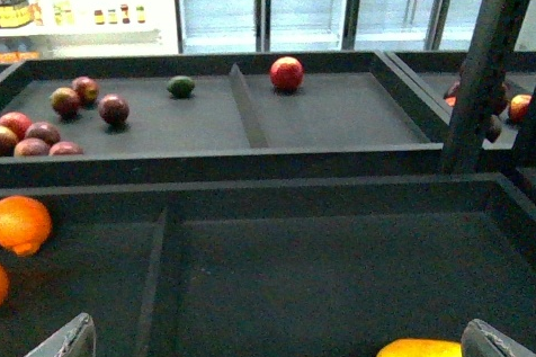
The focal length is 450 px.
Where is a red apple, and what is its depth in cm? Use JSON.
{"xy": [286, 72], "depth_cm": 135.1}
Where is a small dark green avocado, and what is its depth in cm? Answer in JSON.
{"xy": [181, 87], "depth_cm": 134.2}
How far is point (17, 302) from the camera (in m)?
0.661
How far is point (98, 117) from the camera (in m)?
1.244
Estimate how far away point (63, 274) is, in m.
0.713
